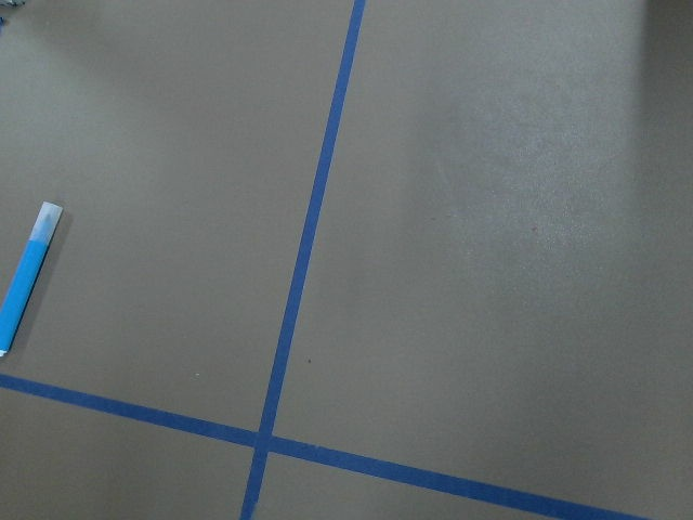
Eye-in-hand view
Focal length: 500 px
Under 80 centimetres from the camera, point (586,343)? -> yes
